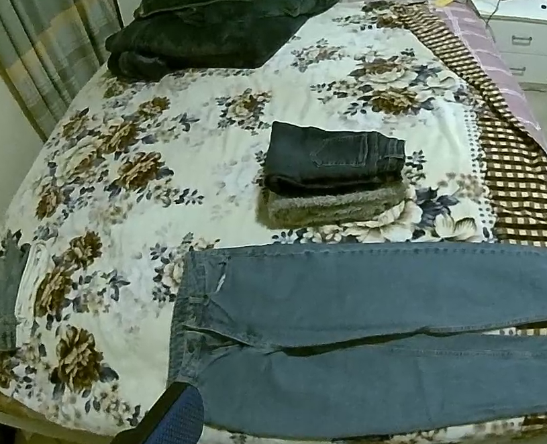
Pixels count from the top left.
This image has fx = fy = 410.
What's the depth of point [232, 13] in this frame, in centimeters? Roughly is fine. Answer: 147 cm
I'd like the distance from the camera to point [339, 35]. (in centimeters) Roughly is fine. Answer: 151 cm
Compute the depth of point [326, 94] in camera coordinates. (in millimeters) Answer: 1270 mm
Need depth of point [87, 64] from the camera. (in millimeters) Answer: 1854 mm
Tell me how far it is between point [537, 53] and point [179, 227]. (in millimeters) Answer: 1788 mm
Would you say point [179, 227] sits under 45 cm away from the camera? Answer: no
